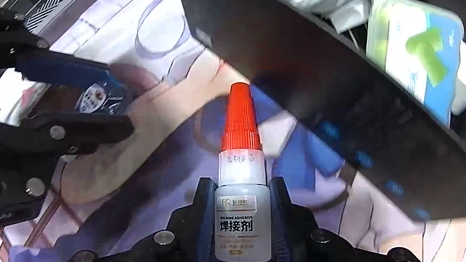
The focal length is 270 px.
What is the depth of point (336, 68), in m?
0.082
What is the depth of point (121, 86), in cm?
14.0
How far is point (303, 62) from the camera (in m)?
0.094
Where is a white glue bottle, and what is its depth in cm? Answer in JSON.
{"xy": [243, 213], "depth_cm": 10.6}
